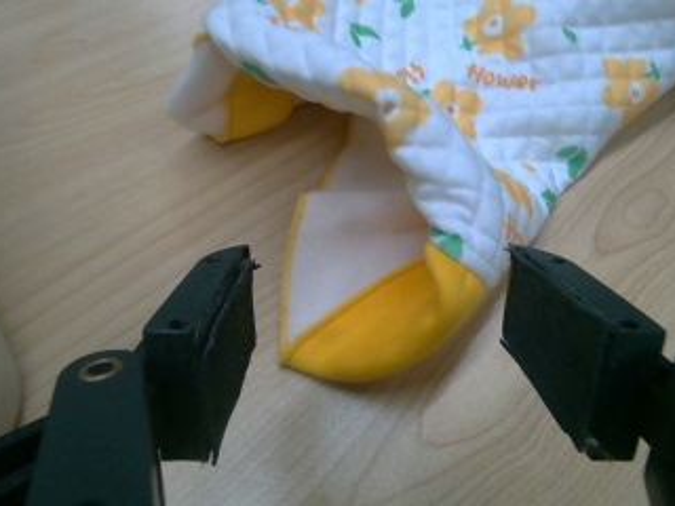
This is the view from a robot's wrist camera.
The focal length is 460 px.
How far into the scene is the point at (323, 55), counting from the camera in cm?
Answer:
14.4 cm
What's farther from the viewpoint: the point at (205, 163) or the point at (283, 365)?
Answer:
the point at (205, 163)
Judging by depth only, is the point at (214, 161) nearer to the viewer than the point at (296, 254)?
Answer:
no
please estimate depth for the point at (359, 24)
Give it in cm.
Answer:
19.1 cm
